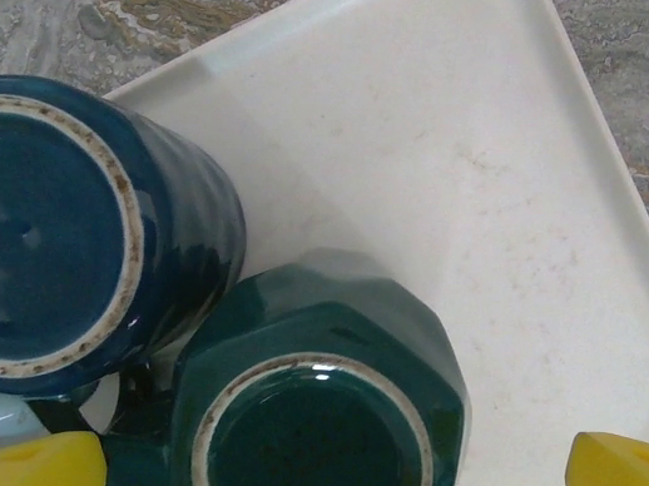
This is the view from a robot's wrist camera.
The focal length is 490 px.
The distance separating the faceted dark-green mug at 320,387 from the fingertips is 0.014 m.
